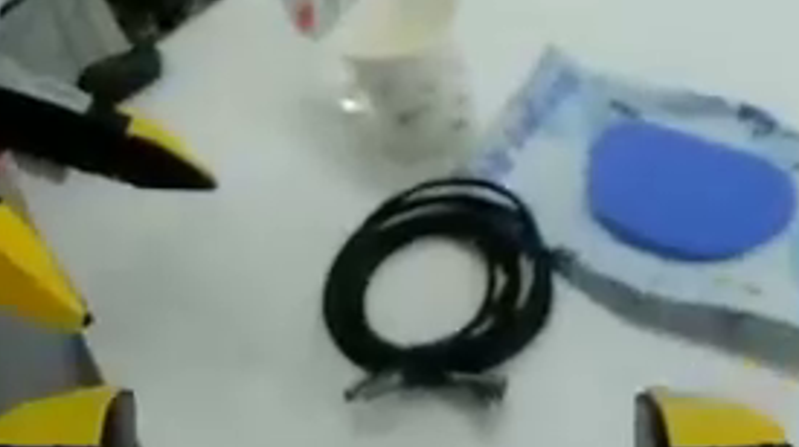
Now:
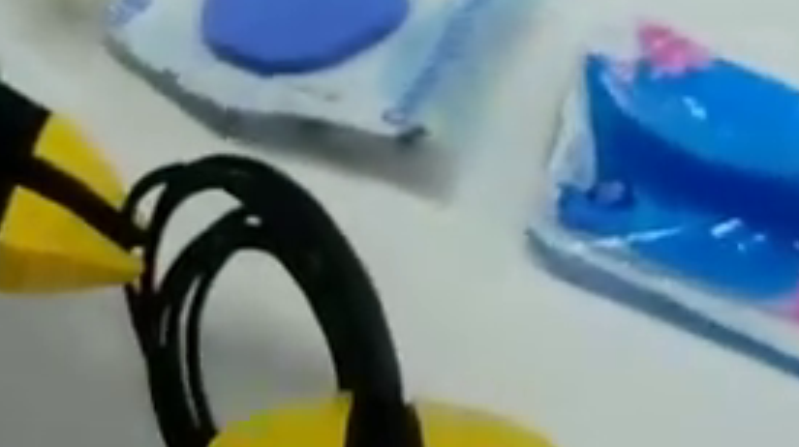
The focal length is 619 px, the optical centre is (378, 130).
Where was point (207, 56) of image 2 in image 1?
[603, 235]
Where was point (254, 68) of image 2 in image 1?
[657, 252]
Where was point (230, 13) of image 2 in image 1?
[619, 190]
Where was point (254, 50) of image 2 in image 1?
[655, 234]
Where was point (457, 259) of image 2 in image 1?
out of view
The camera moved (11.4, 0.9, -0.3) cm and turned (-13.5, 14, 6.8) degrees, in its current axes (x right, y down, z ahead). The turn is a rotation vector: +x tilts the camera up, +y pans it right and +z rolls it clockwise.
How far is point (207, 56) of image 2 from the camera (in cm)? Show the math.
Match in image 1: (603, 235)
Lens distortion: too large to triangulate
Estimated depth: about 28.5 cm
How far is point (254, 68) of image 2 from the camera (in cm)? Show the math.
Match in image 1: (657, 252)
Lens distortion: too large to triangulate
Estimated depth: about 27.2 cm
